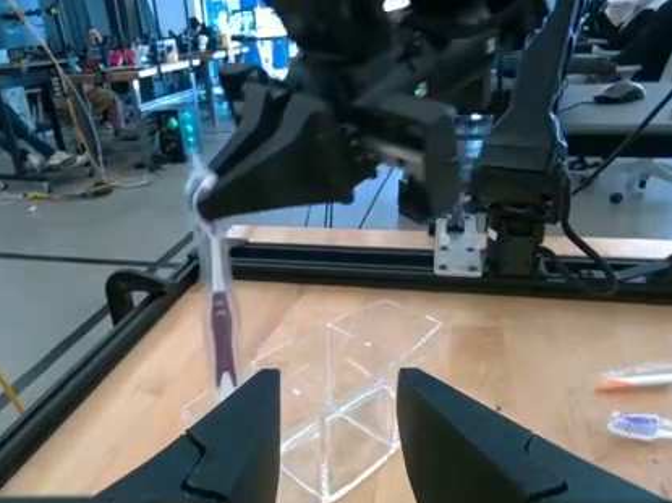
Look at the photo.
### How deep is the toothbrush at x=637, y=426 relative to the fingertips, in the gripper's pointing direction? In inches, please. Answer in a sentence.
The toothbrush at x=637, y=426 lies ahead of the gripper tips, along the gripper axis, by 8.2 inches.

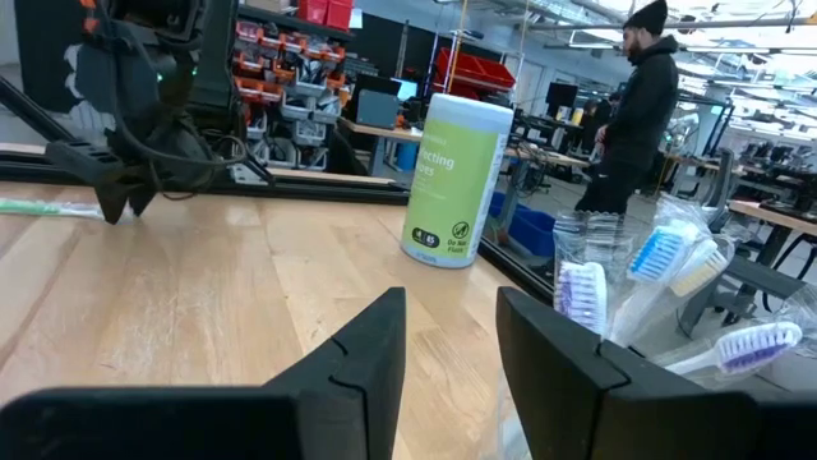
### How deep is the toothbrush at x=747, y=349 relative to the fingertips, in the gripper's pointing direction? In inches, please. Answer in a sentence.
The toothbrush at x=747, y=349 lies ahead of the gripper tips, along the gripper axis, by 1.6 inches.

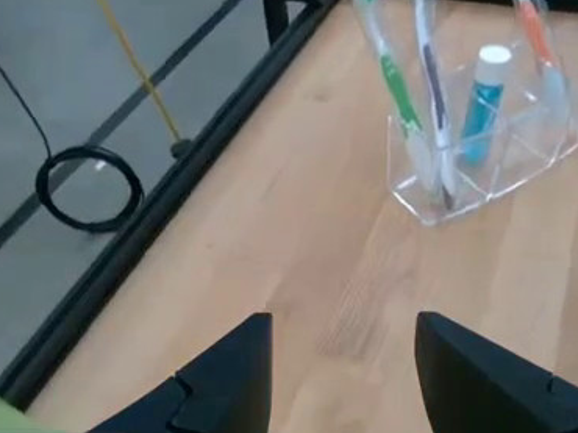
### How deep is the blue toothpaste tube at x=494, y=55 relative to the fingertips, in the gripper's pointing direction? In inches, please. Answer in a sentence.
The blue toothpaste tube at x=494, y=55 lies ahead of the gripper tips, along the gripper axis, by 11.0 inches.

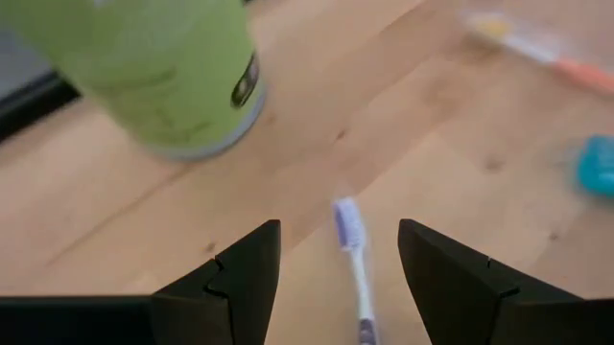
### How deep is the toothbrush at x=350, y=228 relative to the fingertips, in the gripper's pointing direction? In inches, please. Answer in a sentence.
The toothbrush at x=350, y=228 lies ahead of the gripper tips, along the gripper axis, by 2.3 inches.

